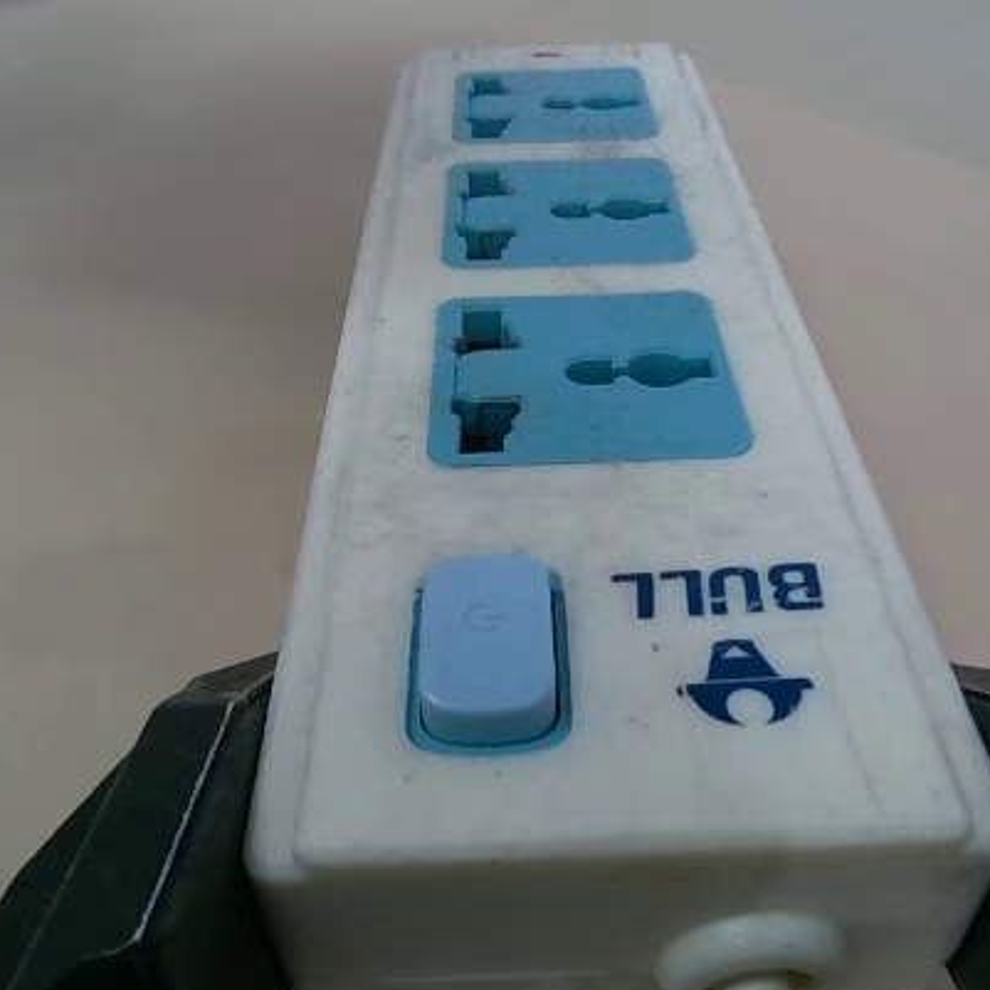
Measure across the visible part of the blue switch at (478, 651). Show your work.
Actual size ≈ 1.1 cm
Edge pixels: (415, 651), (556, 651)
Size in the image = 556 - 415 = 141 px
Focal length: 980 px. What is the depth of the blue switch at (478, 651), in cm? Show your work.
Depth = focal length × actual size / size in the image = 980 × 1.1 / 141 = 7.6 cm
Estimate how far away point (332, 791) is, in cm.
6.9
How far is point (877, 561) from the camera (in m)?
0.083
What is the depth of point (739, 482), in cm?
9.1
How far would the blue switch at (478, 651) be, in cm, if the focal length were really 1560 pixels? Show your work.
Depth = focal length × actual size / size in the image = 1560 × 1.1 / 141 = 12.2 cm
